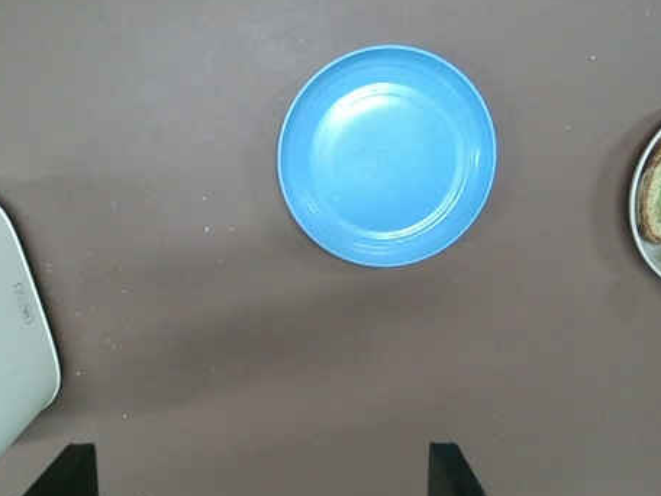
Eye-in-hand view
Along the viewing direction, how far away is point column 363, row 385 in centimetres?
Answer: Approximately 57.7 cm.
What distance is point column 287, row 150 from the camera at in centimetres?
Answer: It's about 50.6 cm away.
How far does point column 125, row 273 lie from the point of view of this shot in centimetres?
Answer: It's roughly 53.5 cm from the lens.
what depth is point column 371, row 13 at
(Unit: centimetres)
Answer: Close to 50.3 cm.
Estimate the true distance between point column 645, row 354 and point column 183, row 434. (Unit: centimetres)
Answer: Looks like 48.4 cm.
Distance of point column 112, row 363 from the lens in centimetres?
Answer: It's 55.2 cm away.
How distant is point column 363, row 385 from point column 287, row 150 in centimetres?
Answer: 25.0 cm
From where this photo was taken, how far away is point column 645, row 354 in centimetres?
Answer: About 59.3 cm from the camera.
